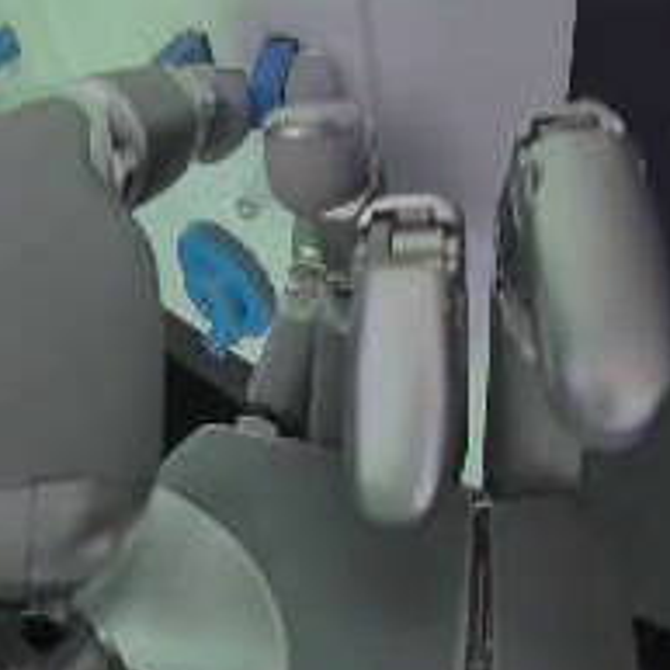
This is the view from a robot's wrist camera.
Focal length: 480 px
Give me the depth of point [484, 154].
12.9 centimeters
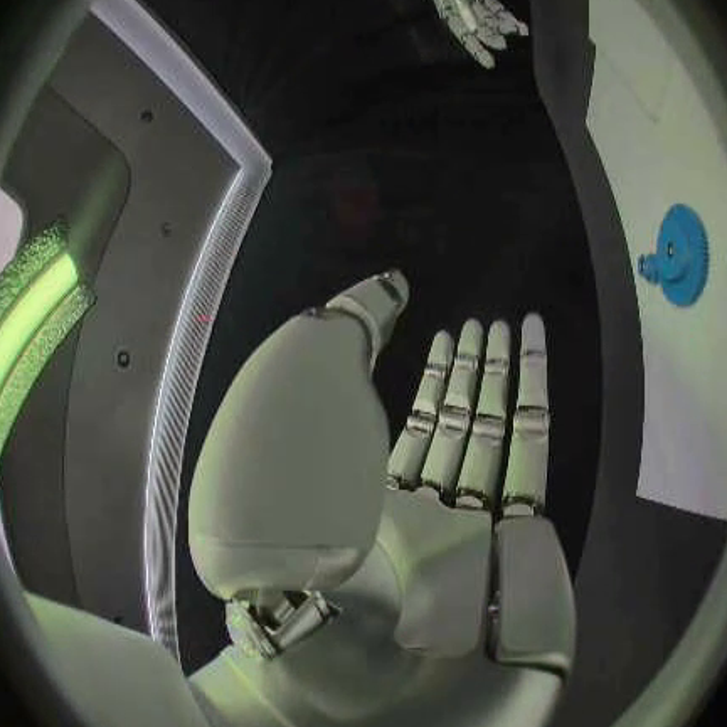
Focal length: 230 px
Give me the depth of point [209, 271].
113.4 centimeters
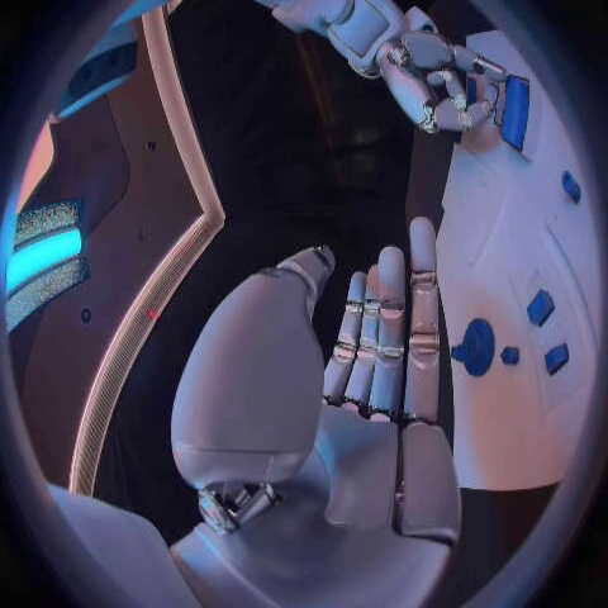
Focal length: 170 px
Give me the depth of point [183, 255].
115.4 centimeters
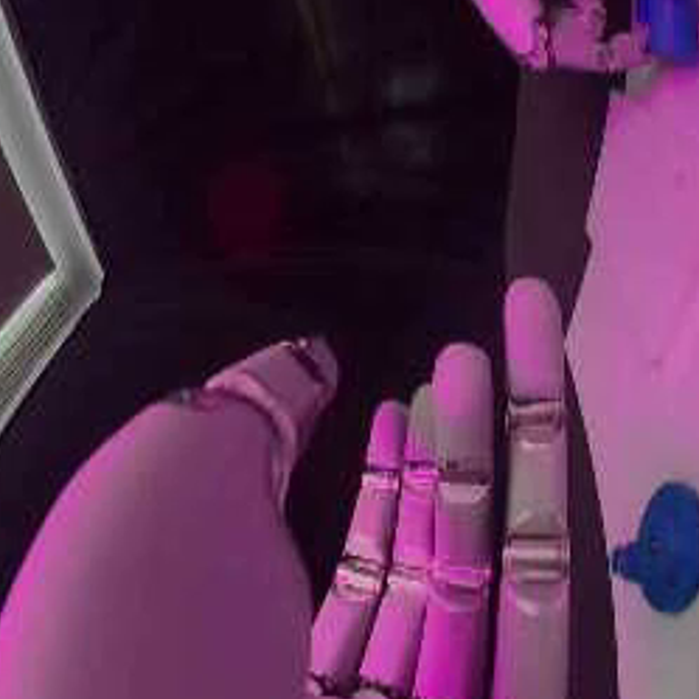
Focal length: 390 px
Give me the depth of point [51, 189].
113.5 centimeters
